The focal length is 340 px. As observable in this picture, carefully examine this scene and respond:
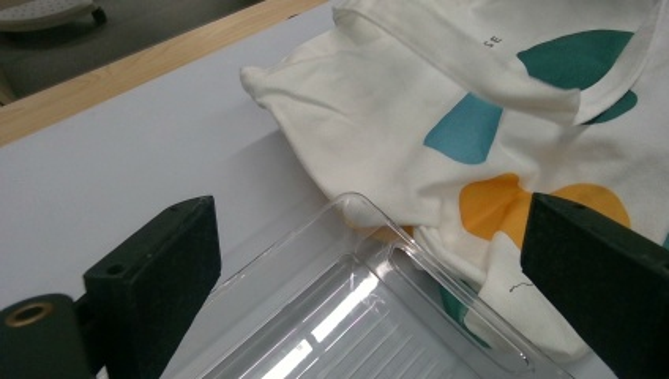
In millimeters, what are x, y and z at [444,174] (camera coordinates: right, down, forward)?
(69, -10, 218)

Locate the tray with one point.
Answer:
(355, 315)

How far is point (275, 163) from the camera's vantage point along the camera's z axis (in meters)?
0.298

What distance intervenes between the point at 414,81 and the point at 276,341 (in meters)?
0.208

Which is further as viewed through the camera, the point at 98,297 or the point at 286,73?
the point at 286,73

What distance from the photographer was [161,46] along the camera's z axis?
0.432 meters

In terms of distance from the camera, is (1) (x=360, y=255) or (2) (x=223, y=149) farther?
(2) (x=223, y=149)

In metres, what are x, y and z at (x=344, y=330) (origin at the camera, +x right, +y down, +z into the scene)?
(0.006, 0.090, 0.218)

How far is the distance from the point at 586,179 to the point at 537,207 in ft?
0.616

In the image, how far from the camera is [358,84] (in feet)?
0.817

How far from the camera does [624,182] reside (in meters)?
0.222

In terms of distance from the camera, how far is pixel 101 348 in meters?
0.061

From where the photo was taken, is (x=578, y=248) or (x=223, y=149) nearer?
(x=578, y=248)

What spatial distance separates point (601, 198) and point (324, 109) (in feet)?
0.636

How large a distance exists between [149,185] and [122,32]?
1586 mm

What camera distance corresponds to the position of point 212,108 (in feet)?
1.114

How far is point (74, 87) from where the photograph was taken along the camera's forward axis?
0.385 metres

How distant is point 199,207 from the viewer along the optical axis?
0.084 metres
